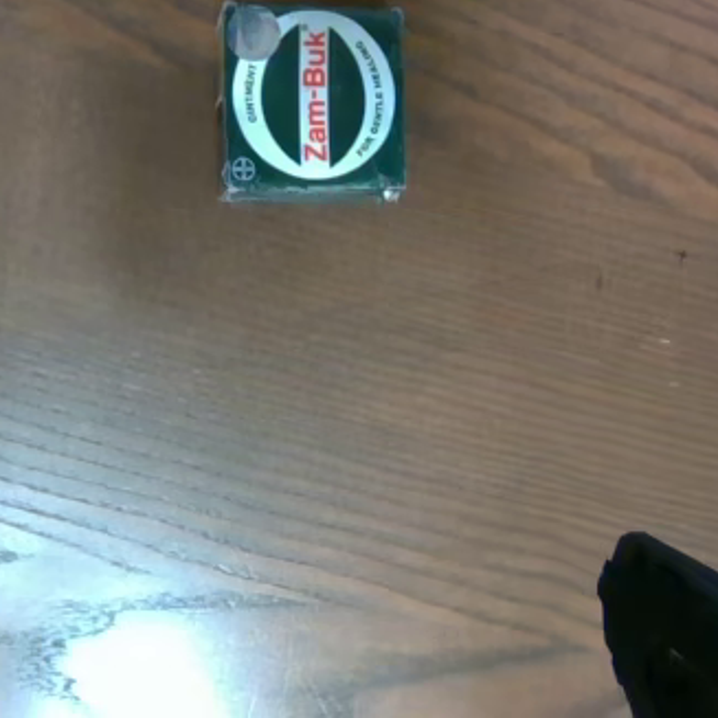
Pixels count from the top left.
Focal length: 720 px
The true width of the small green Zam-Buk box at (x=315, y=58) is 6 cm.
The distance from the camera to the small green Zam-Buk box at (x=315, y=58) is 24 cm.
